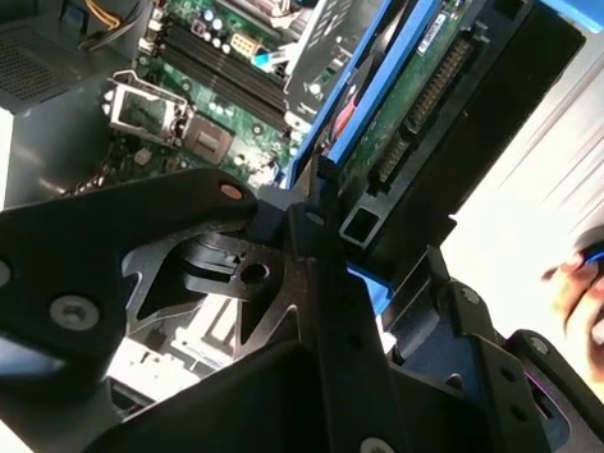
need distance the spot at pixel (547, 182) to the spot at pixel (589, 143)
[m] 0.046 metres
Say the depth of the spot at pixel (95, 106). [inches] 18.2 inches
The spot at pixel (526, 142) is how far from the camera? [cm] 42.6 centimetres
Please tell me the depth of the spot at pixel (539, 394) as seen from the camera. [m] 0.107 metres
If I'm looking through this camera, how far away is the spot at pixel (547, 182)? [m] 0.437 metres
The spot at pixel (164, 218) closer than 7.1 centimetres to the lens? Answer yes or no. no
